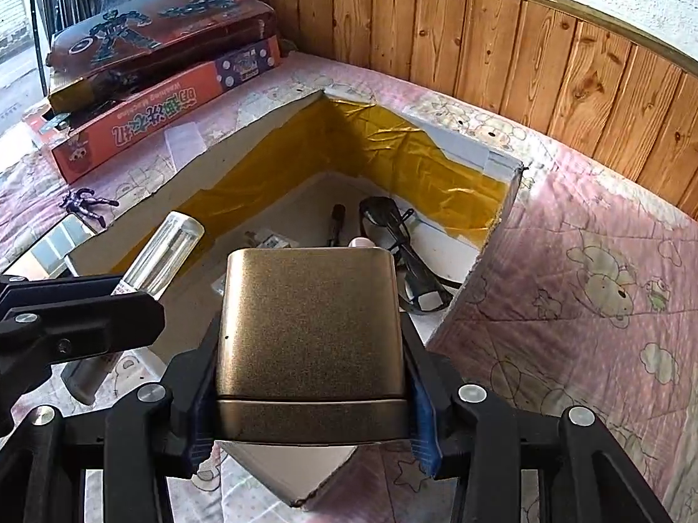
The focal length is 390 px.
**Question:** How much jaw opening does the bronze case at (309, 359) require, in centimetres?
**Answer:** roughly 4.4 centimetres

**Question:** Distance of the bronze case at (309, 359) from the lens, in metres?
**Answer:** roughly 0.085 metres

